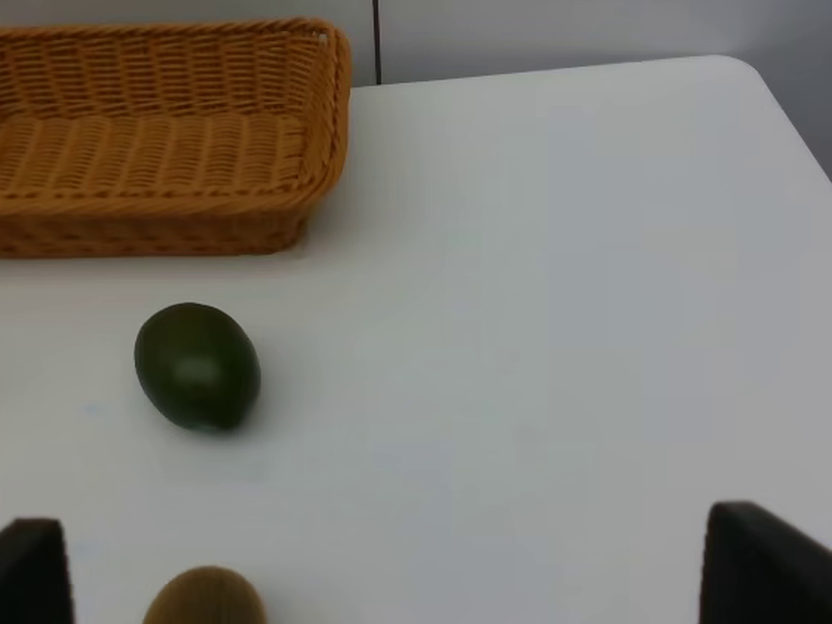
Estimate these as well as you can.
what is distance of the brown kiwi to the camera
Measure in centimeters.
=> 35.0 cm.
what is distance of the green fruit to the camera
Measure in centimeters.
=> 43.2 cm.
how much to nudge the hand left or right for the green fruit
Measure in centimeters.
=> Left by 8.1 cm.
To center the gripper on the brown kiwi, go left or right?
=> Left.
